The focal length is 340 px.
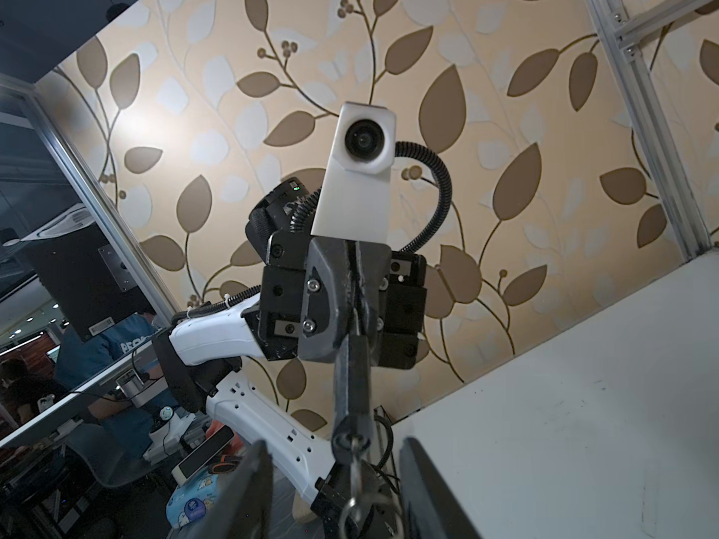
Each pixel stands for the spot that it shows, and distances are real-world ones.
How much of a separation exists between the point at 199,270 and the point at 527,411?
26.74 inches

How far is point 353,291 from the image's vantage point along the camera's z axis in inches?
5.70

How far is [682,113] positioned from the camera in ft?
2.105

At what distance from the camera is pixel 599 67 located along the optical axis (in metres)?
0.686

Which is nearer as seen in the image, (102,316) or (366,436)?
(366,436)

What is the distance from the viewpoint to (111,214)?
26.80 inches

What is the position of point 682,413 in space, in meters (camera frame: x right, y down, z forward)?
(0.409, 0.172, 0.458)

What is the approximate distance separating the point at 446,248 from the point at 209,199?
1.681 ft

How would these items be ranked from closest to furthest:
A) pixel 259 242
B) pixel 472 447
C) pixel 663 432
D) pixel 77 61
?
pixel 259 242 < pixel 663 432 < pixel 472 447 < pixel 77 61

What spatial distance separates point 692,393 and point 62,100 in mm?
1155

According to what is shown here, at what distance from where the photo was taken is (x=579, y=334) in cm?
67.6

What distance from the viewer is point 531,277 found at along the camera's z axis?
0.757 m

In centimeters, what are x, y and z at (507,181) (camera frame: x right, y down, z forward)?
(30.3, -17.1, 71.6)

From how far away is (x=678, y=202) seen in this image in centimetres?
71.2

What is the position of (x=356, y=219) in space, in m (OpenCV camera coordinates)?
(-0.002, -0.030, 0.214)

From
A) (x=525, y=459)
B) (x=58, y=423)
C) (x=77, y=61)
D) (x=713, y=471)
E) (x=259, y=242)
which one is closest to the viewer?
(x=259, y=242)

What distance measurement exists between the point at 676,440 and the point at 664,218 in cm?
50.0

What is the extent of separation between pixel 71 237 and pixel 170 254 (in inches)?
10.17

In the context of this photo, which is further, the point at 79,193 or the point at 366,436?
the point at 79,193

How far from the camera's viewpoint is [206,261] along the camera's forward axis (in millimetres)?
714

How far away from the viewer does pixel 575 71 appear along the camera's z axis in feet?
2.246

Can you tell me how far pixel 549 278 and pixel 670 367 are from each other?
268 mm

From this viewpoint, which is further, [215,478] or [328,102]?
[215,478]
